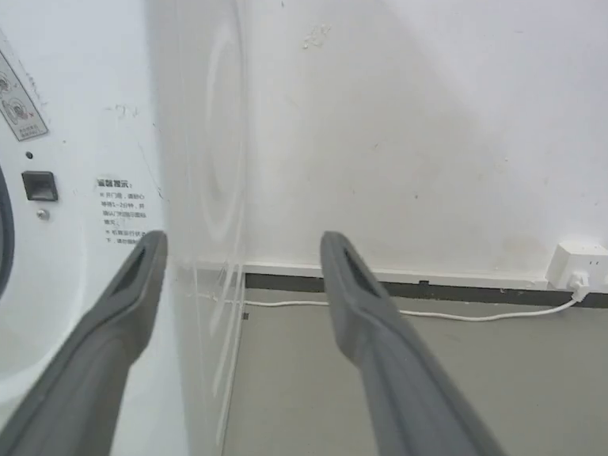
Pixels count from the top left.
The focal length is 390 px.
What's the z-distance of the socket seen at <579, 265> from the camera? Maybe 88.6 cm.
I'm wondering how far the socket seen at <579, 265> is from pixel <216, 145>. Straight line: 83.0 cm.
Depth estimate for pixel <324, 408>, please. Approximately 66.5 cm.
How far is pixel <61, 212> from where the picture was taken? Approximately 25.1 cm.
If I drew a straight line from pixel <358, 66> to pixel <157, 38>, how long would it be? About 56.3 cm.
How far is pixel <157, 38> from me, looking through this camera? Its depth is about 19.4 cm.
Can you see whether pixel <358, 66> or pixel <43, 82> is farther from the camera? The farther one is pixel <358, 66>.
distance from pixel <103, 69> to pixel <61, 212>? Roughly 11.6 cm in a straight line.
